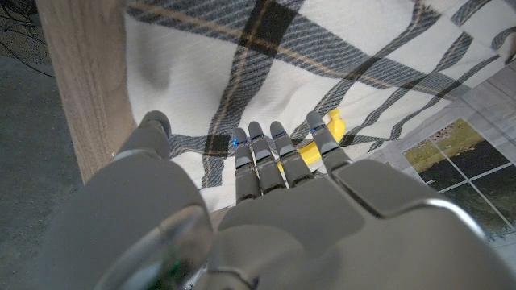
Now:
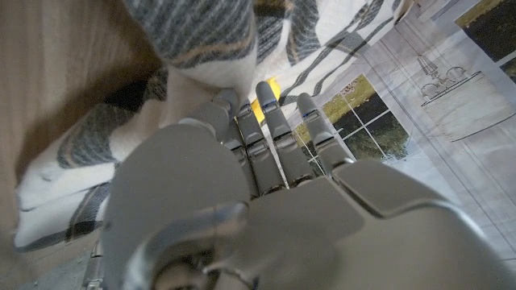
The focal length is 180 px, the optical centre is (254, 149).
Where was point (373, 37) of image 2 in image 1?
[471, 77]
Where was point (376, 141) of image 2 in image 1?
[491, 202]
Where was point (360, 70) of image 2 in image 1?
[458, 114]
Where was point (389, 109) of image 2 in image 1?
[510, 163]
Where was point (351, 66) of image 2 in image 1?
[444, 110]
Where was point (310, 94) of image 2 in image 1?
[385, 137]
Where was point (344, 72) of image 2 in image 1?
[434, 116]
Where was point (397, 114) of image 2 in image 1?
out of view
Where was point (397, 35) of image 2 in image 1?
[513, 74]
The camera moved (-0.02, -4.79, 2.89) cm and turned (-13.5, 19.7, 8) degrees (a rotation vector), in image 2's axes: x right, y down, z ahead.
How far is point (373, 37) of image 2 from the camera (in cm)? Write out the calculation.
Same point in image 1: (471, 77)
Lens distortion: small, but non-square pixels can throw off triangulation
Estimated depth ≈ 43.4 cm
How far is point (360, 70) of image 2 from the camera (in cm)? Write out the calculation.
Same point in image 1: (458, 114)
Lens distortion: small, but non-square pixels can throw off triangulation
Estimated depth ≈ 53.6 cm
